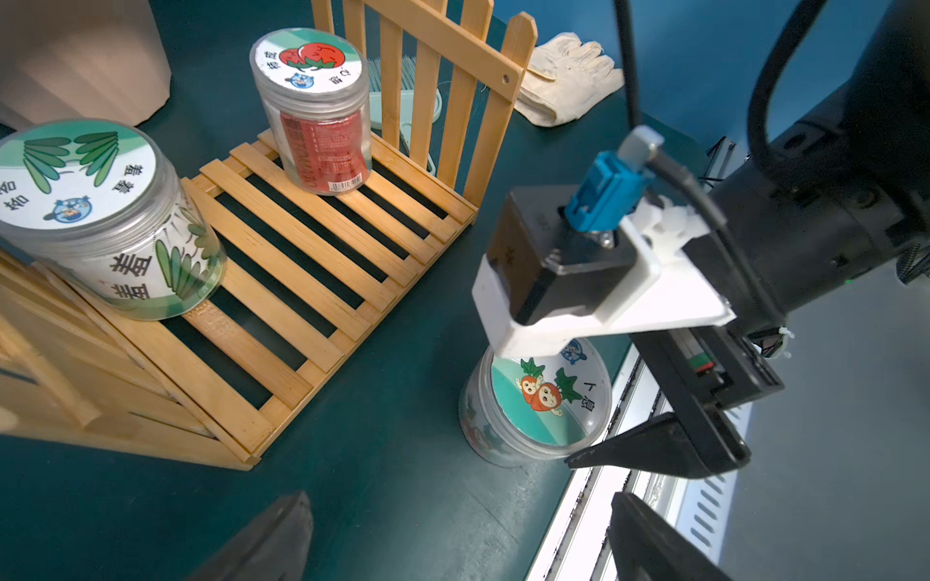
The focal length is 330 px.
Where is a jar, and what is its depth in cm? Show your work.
Position in the image: (308, 67)
Endpoints: (269, 122), (368, 96)
Apparent size = sqrt((368 - 269)^2 + (122 - 96)^2) = 102 px
Real size: about 7.8 cm
Depth = focal length * real size / apparent size = 330 * 7.8 / 102 = 25.2 cm
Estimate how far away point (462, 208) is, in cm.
32.5
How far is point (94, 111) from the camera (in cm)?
27.3
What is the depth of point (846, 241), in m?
0.113
